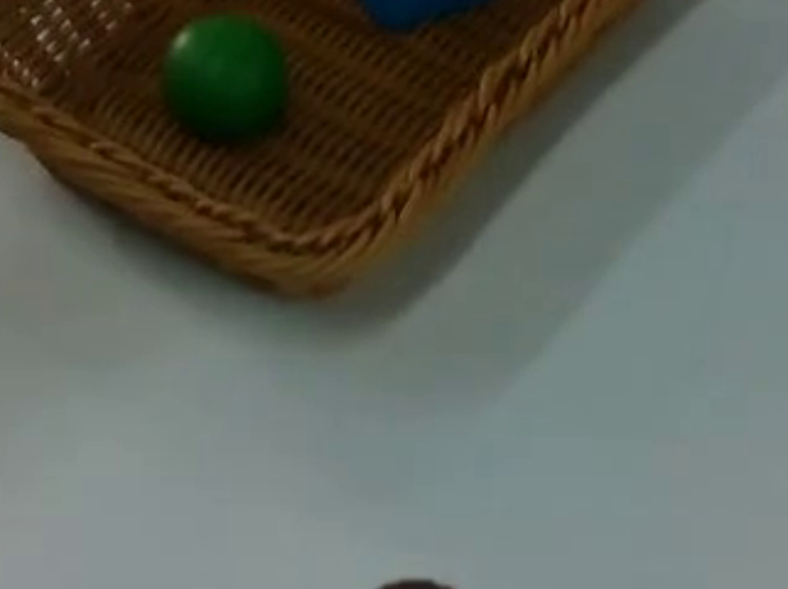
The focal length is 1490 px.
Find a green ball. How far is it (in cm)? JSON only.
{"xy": [227, 82], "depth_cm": 51.7}
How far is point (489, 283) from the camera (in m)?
0.511
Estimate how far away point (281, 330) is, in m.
0.501
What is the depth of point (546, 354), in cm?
49.0
